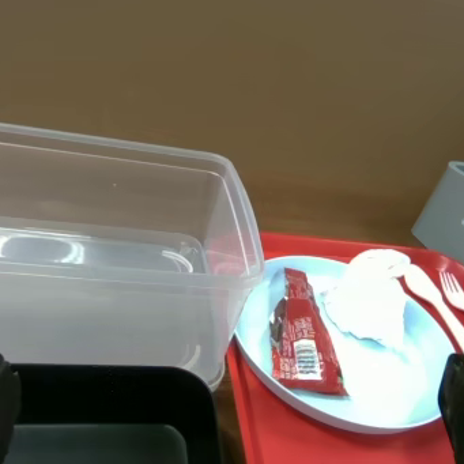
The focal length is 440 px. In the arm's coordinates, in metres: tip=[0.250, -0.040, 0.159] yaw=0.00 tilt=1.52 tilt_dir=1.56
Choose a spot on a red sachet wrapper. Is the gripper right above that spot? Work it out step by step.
Red sachet wrapper: pixel (305, 370)
Where the gripper would land: below the image
Gap right in the image ≈ 0.089 m
Gap up in the image ≈ 0.158 m
Image right, in the arm's axes = (cos(yaw), sin(yaw)) = (cos(0.00), sin(0.00)) = (1.000, 0.000)
Image up, in the arm's axes = (-sin(yaw), cos(yaw)) = (0.000, 1.000)
Move = gap right * image right + gap up * image up = 0.089 * (1.000, 0.000) + 0.158 * (0.000, 1.000) = (0.089, 0.158) m
New position = tip + move = (0.250, -0.040) + (0.089, 0.158) = (0.339, 0.118) m
Distance to move = sqrt(0.089^2 + 0.158^2) = 0.181 m
Lined up (within 0.02 m)? 0.181 >= 0.02, so no
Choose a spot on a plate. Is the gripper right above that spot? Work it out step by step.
Plate: pixel (389, 377)
Where the gripper would land: below the image
Gap right in the image ≈ 0.161 m
Gap up in the image ≈ 0.169 m
Image right, in the arm's axes = (cos(yaw), sin(yaw)) = (cos(0.00), sin(0.00)) = (1.000, 0.000)
Image up, in the arm's axes = (-sin(yaw), cos(yaw)) = (0.000, 1.000)
Move = gap right * image right + gap up * image up = 0.161 * (1.000, 0.000) + 0.169 * (0.000, 1.000) = (0.161, 0.169) m
New position = tip + move = (0.250, -0.040) + (0.161, 0.169) = (0.411, 0.129) m
Distance to move = sqrt(0.161^2 + 0.169^2) = 0.233 m
Lined up (within 0.02 m)? 0.233 >= 0.02, so no
